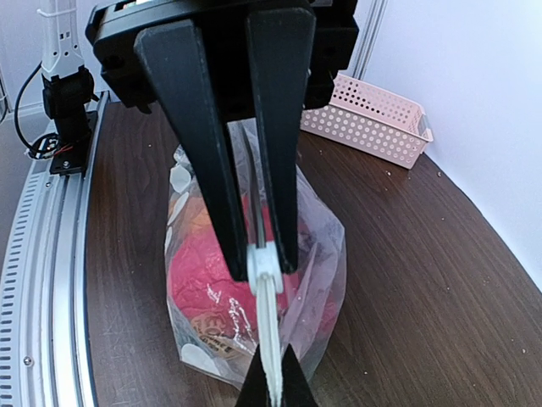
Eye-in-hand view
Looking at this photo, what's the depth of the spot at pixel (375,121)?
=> 507 millimeters
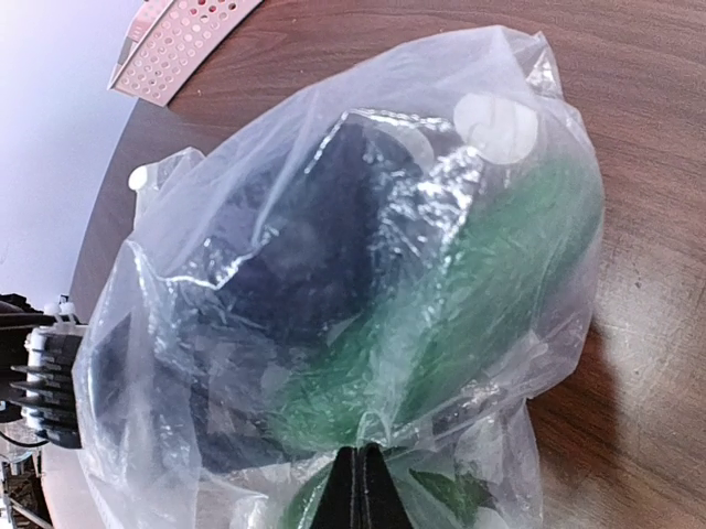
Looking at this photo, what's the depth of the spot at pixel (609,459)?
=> 103 millimeters
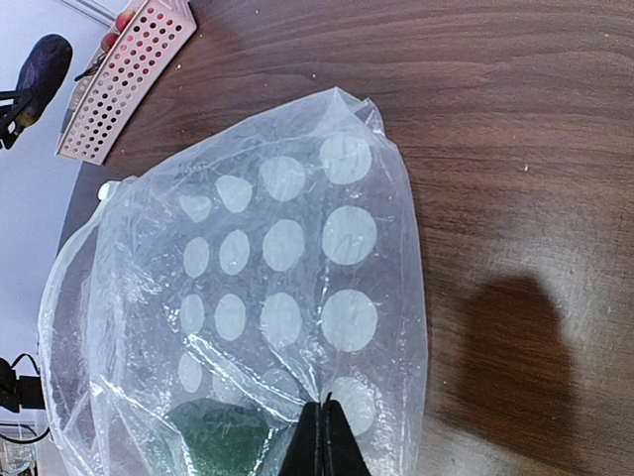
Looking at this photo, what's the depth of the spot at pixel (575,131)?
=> 112 millimeters
